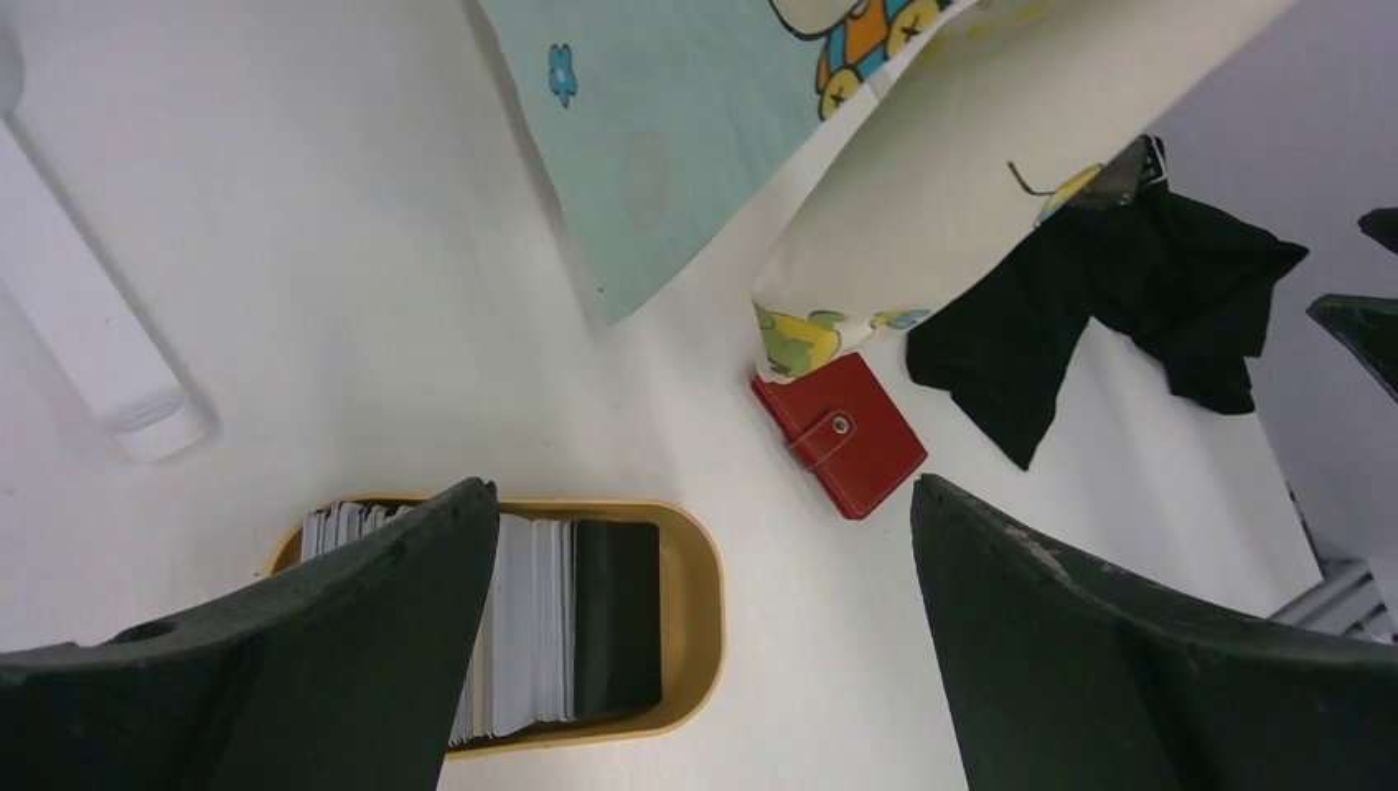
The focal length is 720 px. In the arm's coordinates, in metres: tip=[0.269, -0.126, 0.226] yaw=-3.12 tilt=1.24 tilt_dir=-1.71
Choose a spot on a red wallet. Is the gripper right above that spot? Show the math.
Red wallet: at (851, 440)
Spot straight below the gripper: (527, 564)
Offset right in the picture ≈ 0.187 m
Offset up in the picture ≈ 0.080 m
Picture right, in the arm's axes = (cos(yaw), sin(yaw)) = (cos(-3.12), sin(-3.12)) = (-1.000, -0.022)
Picture up, in the arm's axes = (-sin(yaw), cos(yaw)) = (0.022, -1.000)
Move = offset right × picture right + offset up × picture up = 0.187 × (-1.000, -0.022) + 0.080 × (0.022, -1.000) = (-0.185, -0.084) m
Target = tip + move = (0.269, -0.126) + (-0.185, -0.084) = (0.084, -0.210) m
Length of the move = √((-0.185)² + (-0.084)²) = 0.203 m
Lined up (within 0.02 m)? 0.203 ≥ 0.02, so no
